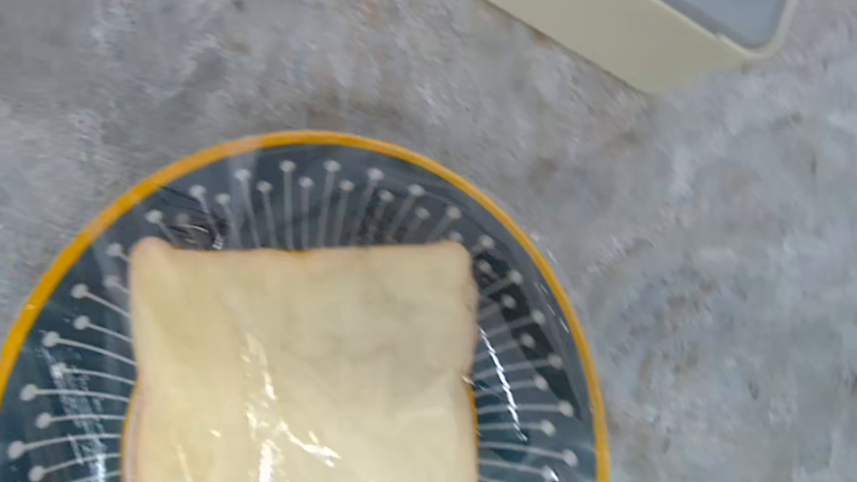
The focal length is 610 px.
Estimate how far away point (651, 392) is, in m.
0.266
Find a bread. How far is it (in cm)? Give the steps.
Location: (302, 468)
Endpoints: (126, 479), (477, 479)
Size in the image = 477 - 126 = 351 px
True size ≈ 11.1 cm
Distance from the camera = focal length * true size / size in the image = 610 * 11.1 / 351 = 19.3 cm
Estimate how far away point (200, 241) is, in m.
0.199
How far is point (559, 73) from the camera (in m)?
0.278
